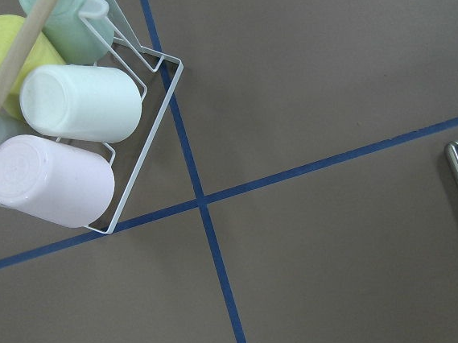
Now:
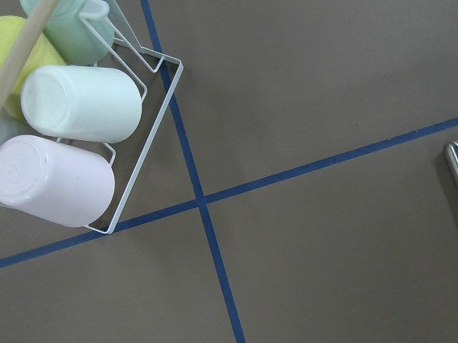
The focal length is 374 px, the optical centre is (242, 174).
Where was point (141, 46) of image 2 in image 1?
[141, 45]
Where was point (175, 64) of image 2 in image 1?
[175, 64]
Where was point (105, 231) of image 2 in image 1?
[105, 231]
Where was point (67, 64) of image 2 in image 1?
[66, 63]
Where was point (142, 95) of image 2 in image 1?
[141, 94]
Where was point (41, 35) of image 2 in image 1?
[40, 35]
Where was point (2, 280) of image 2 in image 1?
[1, 281]
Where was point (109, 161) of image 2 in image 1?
[108, 161]
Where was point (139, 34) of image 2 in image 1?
[139, 33]
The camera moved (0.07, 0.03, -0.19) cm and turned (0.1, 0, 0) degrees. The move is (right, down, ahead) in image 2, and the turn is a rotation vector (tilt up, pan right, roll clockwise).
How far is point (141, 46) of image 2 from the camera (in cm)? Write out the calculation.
Same point in image 1: (141, 45)
Lens distortion: small
Without the rotation = (141, 45) rotated by (-0.1, 0, 0) degrees = (141, 46)
Parallax in x = 141 - 141 = 0 px, too small to triangulate
Depth by eye ≈ 47.3 cm
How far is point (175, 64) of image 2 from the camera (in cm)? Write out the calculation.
Same point in image 1: (175, 64)
Lens distortion: small
Without the rotation = (175, 64) rotated by (-0.1, 0, 0) degrees = (175, 65)
Parallax in y = 65 - 64 = 1 px, too small to triangulate
Depth by eye ≈ 47.4 cm
